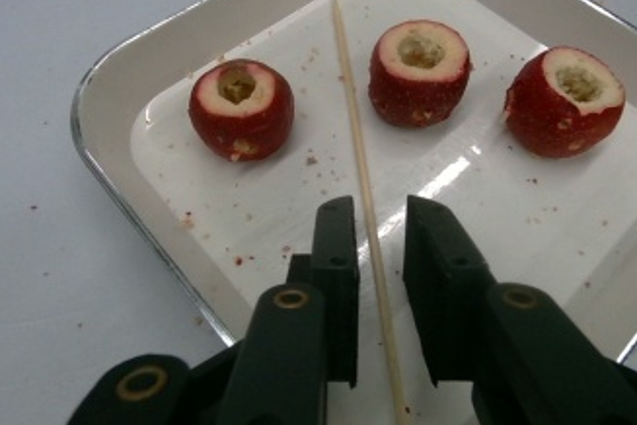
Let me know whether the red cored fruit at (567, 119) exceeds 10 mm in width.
Yes.

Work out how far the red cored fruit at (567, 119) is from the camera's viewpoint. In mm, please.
About 112 mm.

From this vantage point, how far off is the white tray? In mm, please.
About 120 mm.

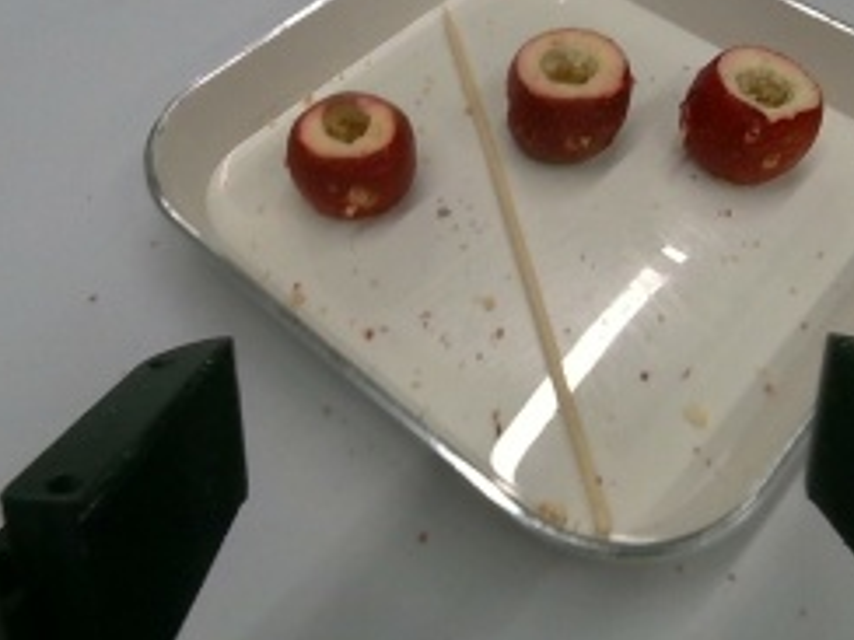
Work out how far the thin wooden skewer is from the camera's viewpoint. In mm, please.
About 145 mm.

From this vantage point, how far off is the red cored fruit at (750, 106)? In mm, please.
About 165 mm.

